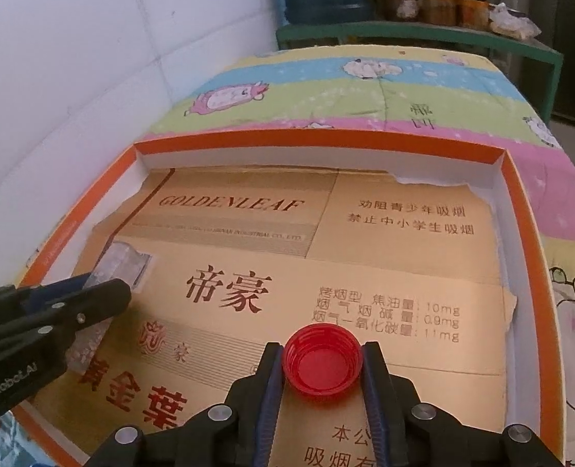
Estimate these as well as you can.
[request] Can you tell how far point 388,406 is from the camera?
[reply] Point 388,406 appears at a camera distance of 2.8 inches.
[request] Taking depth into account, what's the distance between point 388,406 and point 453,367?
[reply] Measured in 3D, the distance from point 388,406 to point 453,367 is 2.2 inches.
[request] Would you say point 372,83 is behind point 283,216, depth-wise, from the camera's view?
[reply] yes
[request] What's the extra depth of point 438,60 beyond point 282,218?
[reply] Depth-wise, point 438,60 exceeds point 282,218 by 9.1 inches.
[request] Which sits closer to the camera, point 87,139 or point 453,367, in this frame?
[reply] The nearer to the camera, of point 87,139 and point 453,367, is point 453,367.
